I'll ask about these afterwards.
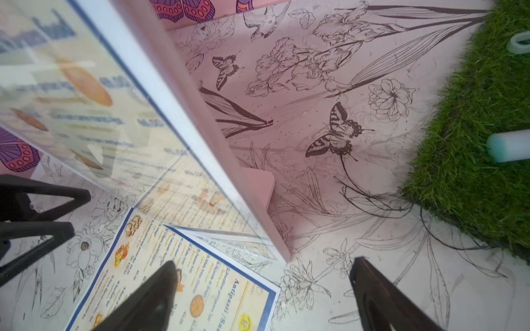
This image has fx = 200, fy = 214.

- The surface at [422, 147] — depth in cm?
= 22.4
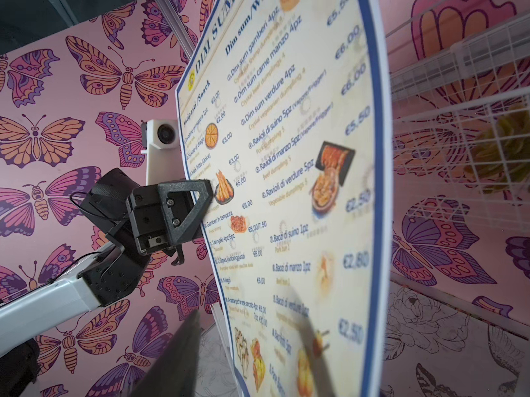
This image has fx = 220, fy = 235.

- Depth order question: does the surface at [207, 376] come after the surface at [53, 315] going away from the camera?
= Yes.
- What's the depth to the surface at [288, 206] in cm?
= 12.4
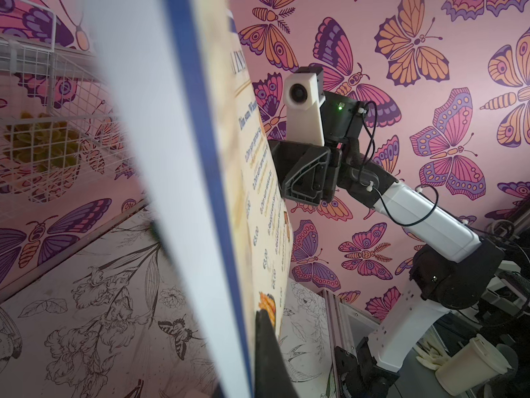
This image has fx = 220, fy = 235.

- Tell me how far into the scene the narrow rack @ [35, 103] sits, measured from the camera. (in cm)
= 31.8
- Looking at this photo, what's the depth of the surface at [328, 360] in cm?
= 63.0
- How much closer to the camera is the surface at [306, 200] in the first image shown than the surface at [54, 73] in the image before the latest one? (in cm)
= 33.2
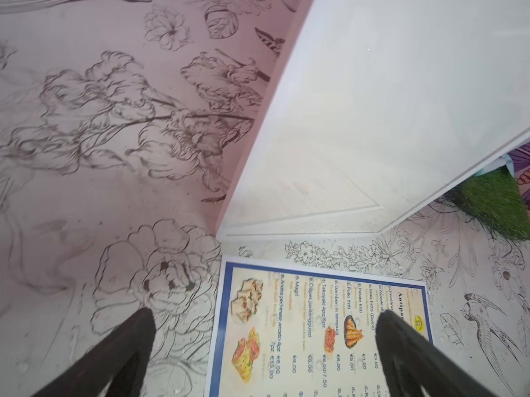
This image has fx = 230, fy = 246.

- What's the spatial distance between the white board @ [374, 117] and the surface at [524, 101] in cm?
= 11.5
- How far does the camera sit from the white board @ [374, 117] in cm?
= 13.8
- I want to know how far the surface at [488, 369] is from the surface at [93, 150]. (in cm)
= 55.6
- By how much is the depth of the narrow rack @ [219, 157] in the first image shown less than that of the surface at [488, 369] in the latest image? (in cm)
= 23.6
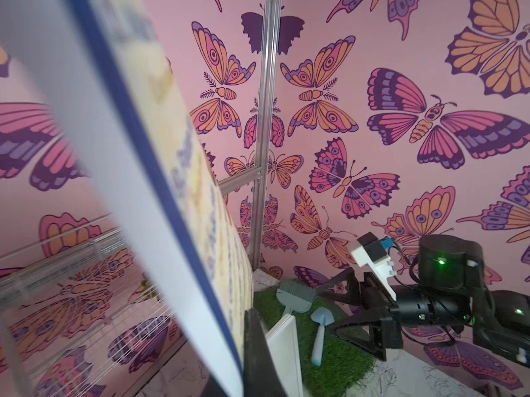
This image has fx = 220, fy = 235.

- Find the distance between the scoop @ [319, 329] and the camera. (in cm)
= 68.3
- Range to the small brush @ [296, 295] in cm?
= 79.1
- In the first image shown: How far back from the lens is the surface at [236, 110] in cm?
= 35.8
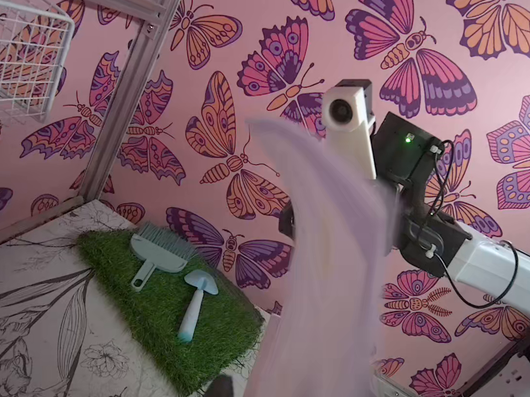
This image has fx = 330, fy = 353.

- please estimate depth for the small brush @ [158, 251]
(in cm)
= 69.2
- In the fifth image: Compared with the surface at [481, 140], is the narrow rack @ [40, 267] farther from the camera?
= No.
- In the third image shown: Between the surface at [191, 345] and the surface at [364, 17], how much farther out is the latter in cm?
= 8.2
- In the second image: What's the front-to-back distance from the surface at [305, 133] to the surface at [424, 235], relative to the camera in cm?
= 33.7
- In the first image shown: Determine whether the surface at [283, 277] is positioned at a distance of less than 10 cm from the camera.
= No.
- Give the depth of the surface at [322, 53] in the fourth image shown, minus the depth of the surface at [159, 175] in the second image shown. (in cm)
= -17.2
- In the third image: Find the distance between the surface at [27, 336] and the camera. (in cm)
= 36.3
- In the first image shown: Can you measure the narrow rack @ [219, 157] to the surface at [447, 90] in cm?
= 28.0
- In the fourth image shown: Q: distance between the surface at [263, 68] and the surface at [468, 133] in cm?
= 25.1
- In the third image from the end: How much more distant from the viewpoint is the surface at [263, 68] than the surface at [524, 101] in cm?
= 16.5
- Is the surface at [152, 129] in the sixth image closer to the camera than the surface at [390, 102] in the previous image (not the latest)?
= No.
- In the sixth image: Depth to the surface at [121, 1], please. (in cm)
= 53.4
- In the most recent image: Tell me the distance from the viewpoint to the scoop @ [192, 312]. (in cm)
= 59.6
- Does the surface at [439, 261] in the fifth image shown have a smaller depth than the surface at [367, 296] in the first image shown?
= No.
